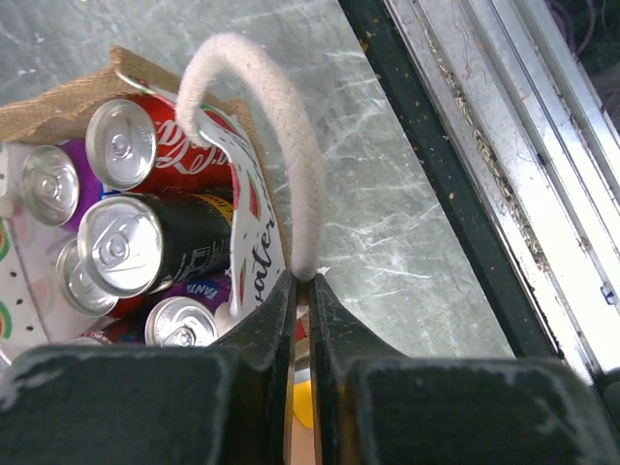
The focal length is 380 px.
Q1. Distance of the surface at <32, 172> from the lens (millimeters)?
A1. 251

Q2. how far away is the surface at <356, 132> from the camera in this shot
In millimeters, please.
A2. 304

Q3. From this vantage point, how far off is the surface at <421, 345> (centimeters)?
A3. 30

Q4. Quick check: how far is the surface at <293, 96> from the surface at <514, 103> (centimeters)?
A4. 24

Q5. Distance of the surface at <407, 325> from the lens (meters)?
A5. 0.31

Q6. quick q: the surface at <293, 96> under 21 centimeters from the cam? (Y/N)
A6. Y

